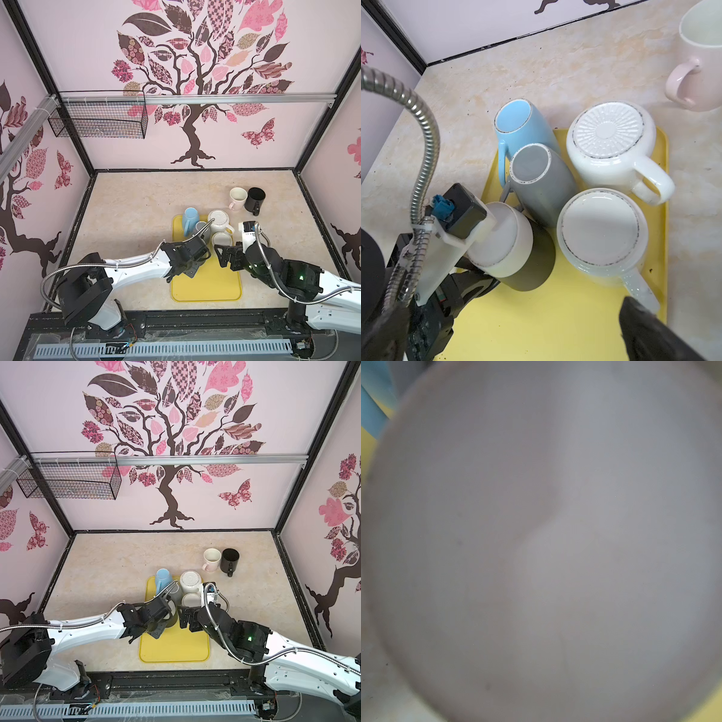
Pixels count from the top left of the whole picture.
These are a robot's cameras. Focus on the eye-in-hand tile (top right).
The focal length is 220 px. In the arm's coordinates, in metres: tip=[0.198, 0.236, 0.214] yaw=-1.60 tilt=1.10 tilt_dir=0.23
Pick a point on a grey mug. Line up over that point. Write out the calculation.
Grey mug: pixel (537, 179)
Spot straight below the gripper: (592, 325)
Error right in the picture ≈ -0.015 m
Error up in the picture ≈ 0.125 m
Picture right, in the arm's axes = (cos(yaw), sin(yaw)) = (cos(-1.60), sin(-1.60)) = (-0.029, -1.000)
Picture up, in the arm's axes = (-sin(yaw), cos(yaw)) = (1.000, -0.029)
Move = error right × picture right + error up × picture up = -0.015 × (-0.029, -1.000) + 0.125 × (1.000, -0.029) = (0.125, 0.011) m
Target = tip + move = (0.198, 0.236) + (0.125, 0.011) = (0.323, 0.247) m
Distance to move = √(0.125² + 0.011²) = 0.125 m
Already lined up (within 0.02 m)? 0.125 ≥ 0.02, so no
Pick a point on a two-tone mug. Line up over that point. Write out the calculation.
Two-tone mug: pixel (514, 250)
Spot straight below the gripper: (592, 325)
Error right in the picture ≈ -0.046 m
Error up in the picture ≈ 0.059 m
Picture right, in the arm's axes = (cos(yaw), sin(yaw)) = (cos(-1.60), sin(-1.60)) = (-0.029, -1.000)
Picture up, in the arm's axes = (-sin(yaw), cos(yaw)) = (1.000, -0.029)
Move = error right × picture right + error up × picture up = -0.046 × (-0.029, -1.000) + 0.059 × (1.000, -0.029) = (0.060, 0.044) m
Target = tip + move = (0.198, 0.236) + (0.060, 0.044) = (0.258, 0.280) m
Distance to move = √(0.060² + 0.044²) = 0.074 m
Already lined up (within 0.02 m)? 0.074 ≥ 0.02, so no
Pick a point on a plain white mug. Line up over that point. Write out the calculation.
Plain white mug: pixel (602, 233)
Spot straight below the gripper: (592, 325)
Error right in the picture ≈ 0.036 m
Error up in the picture ≈ 0.067 m
Picture right, in the arm's axes = (cos(yaw), sin(yaw)) = (cos(-1.60), sin(-1.60)) = (-0.029, -1.000)
Picture up, in the arm's axes = (-sin(yaw), cos(yaw)) = (1.000, -0.029)
Move = error right × picture right + error up × picture up = 0.036 × (-0.029, -1.000) + 0.067 × (1.000, -0.029) = (0.066, -0.038) m
Target = tip + move = (0.198, 0.236) + (0.066, -0.038) = (0.264, 0.198) m
Distance to move = √(0.066² + (-0.038)²) = 0.076 m
Already lined up (within 0.02 m)? 0.076 ≥ 0.02, so no
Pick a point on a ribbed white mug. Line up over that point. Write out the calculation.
Ribbed white mug: pixel (608, 138)
Spot straight below the gripper: (592, 325)
Error right in the picture ≈ 0.065 m
Error up in the picture ≈ 0.160 m
Picture right, in the arm's axes = (cos(yaw), sin(yaw)) = (cos(-1.60), sin(-1.60)) = (-0.029, -1.000)
Picture up, in the arm's axes = (-sin(yaw), cos(yaw)) = (1.000, -0.029)
Move = error right × picture right + error up × picture up = 0.065 × (-0.029, -1.000) + 0.160 × (1.000, -0.029) = (0.158, -0.070) m
Target = tip + move = (0.198, 0.236) + (0.158, -0.070) = (0.356, 0.166) m
Distance to move = √(0.158² + (-0.070)²) = 0.173 m
Already lined up (within 0.02 m)? 0.173 ≥ 0.02, so no
